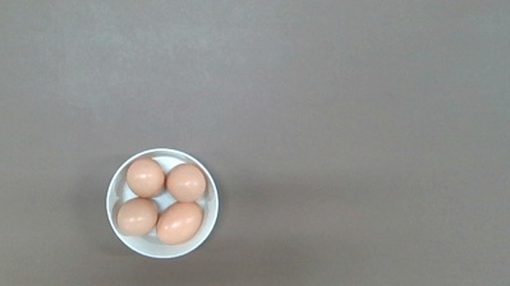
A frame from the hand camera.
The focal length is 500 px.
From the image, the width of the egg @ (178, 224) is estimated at 0.047 metres.
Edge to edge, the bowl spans 0.121 metres.
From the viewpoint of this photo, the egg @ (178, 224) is 0.527 metres away.
